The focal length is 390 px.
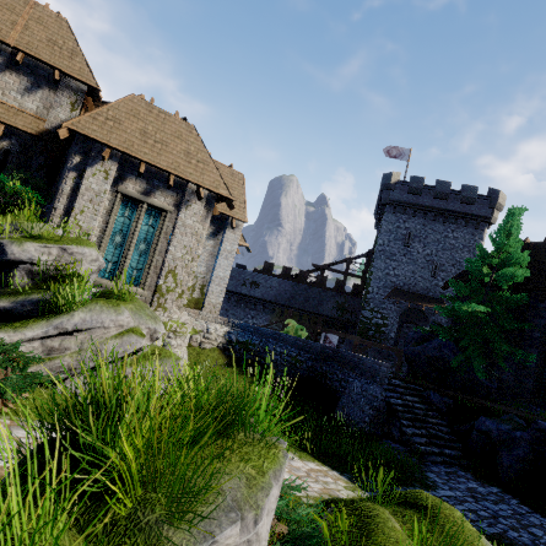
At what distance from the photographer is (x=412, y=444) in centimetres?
1319

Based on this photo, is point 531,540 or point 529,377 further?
point 529,377

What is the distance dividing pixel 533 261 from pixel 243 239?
15.9 metres

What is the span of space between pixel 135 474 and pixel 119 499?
0.19 metres

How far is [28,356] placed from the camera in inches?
284

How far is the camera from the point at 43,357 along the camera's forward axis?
26.2 feet

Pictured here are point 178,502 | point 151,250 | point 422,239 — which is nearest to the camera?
point 178,502

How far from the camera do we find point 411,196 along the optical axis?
3921cm

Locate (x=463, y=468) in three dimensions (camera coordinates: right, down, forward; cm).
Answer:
(622, 637, 1282)

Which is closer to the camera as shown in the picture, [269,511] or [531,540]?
[269,511]

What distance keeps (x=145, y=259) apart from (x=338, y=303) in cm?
2782

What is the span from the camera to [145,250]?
1644cm

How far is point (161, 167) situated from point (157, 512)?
14997 mm

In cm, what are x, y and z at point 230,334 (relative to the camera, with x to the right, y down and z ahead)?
(-208, 297, 1923)

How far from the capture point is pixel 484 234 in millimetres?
37869

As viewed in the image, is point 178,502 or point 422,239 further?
point 422,239

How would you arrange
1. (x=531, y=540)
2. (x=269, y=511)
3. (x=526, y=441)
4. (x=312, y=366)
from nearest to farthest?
1. (x=269, y=511)
2. (x=531, y=540)
3. (x=526, y=441)
4. (x=312, y=366)

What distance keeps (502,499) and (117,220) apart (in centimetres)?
1582

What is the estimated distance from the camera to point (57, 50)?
55.5 feet

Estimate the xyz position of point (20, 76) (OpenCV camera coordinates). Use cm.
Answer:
(-1036, -807, 1618)

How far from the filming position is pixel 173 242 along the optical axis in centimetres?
1672

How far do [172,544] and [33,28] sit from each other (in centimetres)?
2097

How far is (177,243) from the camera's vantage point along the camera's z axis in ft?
55.1
